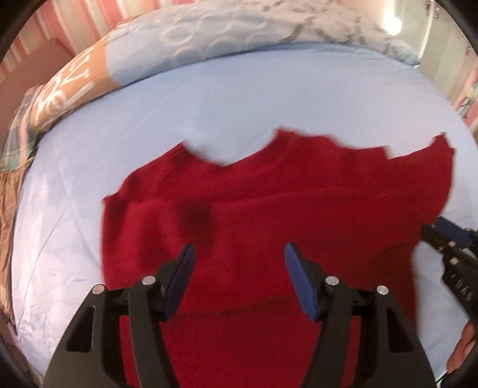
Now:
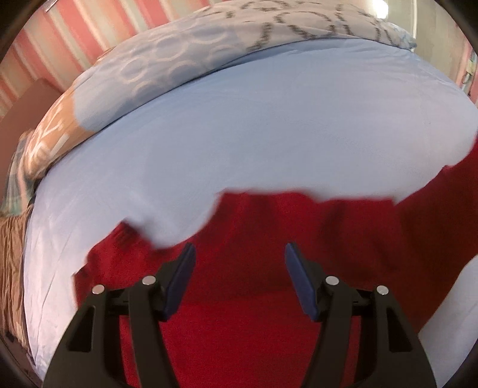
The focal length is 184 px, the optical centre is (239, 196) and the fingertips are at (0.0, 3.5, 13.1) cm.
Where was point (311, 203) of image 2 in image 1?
[335, 147]
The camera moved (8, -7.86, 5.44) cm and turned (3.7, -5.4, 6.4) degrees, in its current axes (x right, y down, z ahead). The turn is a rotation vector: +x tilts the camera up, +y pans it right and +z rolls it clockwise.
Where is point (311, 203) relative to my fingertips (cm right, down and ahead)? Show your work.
Same point in image 1: (335, 147)
Lens distortion: too large to triangulate
Depth by eye: about 15.5 cm
Right of the camera: about 6.4 cm
Down from the camera: about 0.6 cm
From the fingertips = (right, down, depth) - fingertips = (6.4, 0.6, 15.5) - (0.0, 3.5, 13.1) = (6.4, -2.9, 2.4) cm
Between the fingers? no
